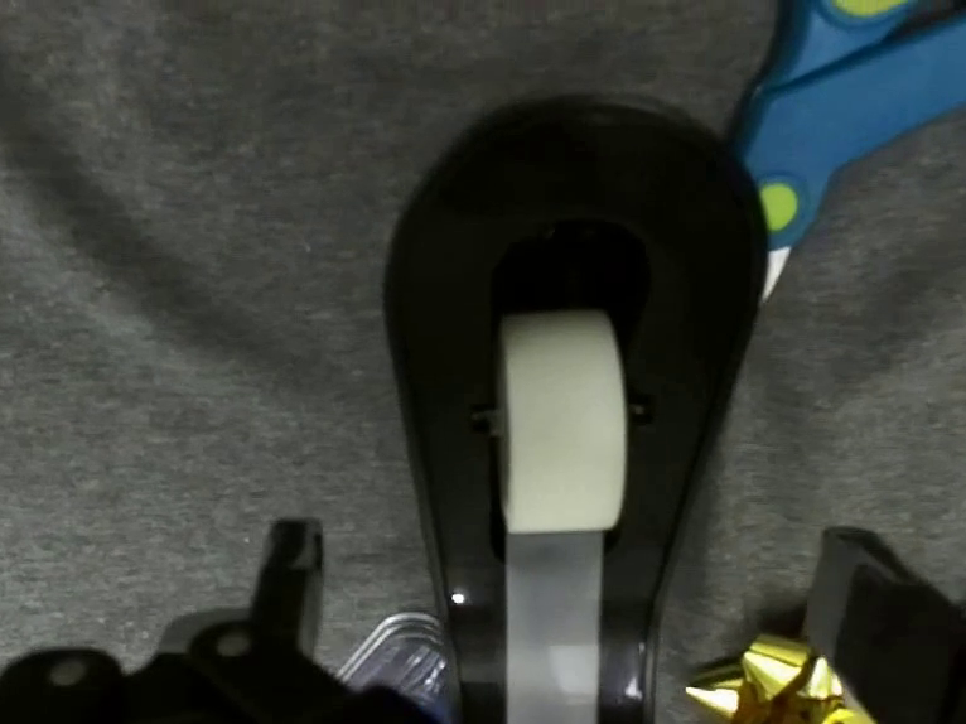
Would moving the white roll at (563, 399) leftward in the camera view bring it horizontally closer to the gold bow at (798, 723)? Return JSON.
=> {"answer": "no"}
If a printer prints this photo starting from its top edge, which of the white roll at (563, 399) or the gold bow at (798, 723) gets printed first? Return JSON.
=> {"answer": "the white roll"}
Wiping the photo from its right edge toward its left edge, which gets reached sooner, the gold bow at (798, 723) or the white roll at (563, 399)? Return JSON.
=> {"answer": "the gold bow"}
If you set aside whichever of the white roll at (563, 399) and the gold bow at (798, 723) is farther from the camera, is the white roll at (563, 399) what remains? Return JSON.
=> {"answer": "yes"}
